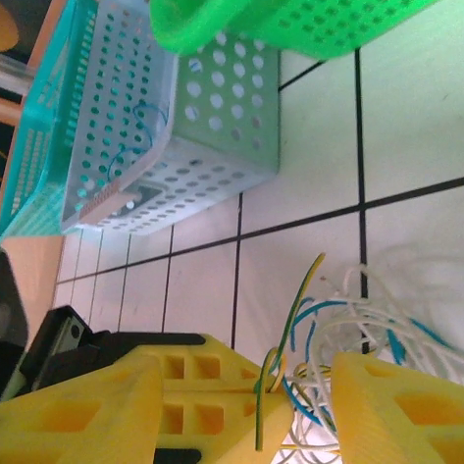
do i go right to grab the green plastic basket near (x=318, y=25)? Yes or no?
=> yes
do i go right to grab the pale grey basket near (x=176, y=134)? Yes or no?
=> no
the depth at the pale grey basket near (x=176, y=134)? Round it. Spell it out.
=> nineteen centimetres
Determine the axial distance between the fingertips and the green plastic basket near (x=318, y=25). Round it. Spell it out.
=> fourteen centimetres
